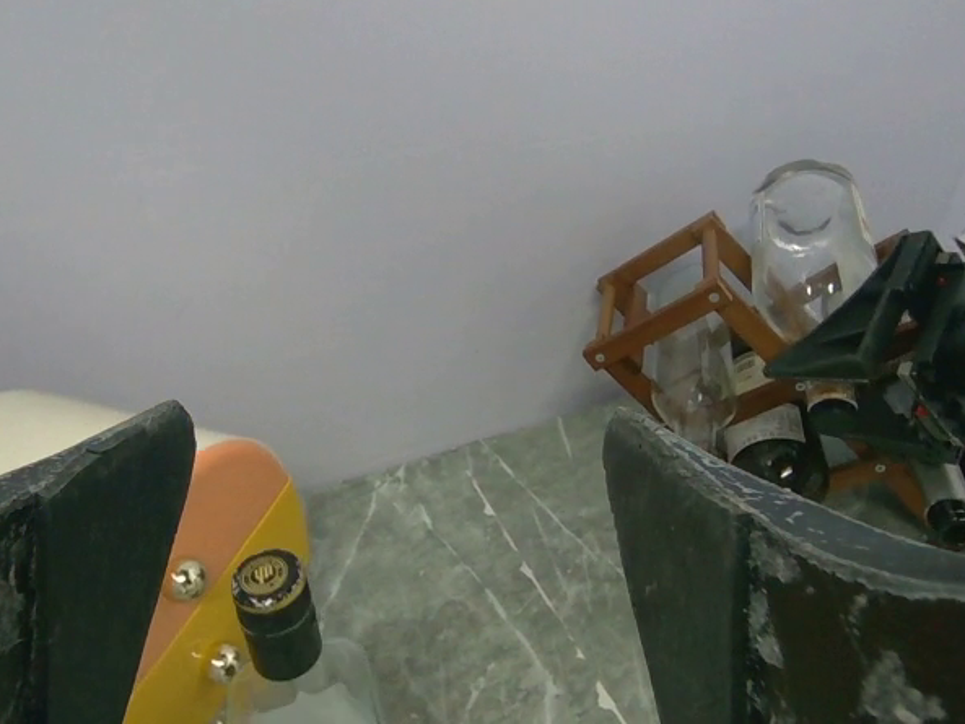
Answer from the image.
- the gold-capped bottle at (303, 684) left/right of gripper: left
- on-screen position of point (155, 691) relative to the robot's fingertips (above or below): below
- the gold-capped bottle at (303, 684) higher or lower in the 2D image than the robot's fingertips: lower
